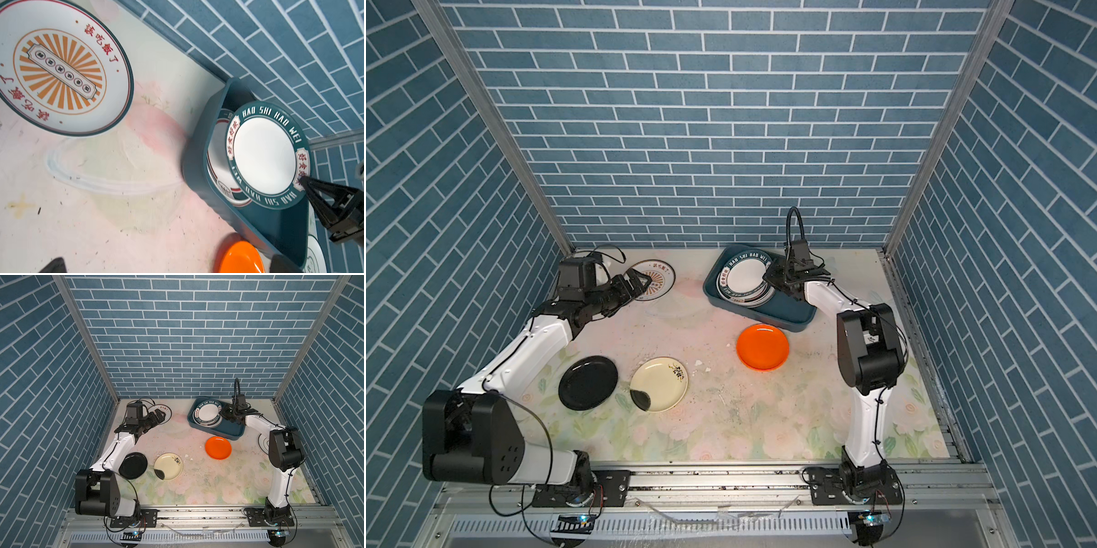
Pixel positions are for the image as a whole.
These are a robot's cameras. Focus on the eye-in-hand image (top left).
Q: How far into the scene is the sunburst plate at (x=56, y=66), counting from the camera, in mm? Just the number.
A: 269
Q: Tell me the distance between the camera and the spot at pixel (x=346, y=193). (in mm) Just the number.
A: 338
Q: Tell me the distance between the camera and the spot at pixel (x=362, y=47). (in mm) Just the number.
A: 457
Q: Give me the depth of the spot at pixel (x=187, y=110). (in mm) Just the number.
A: 423
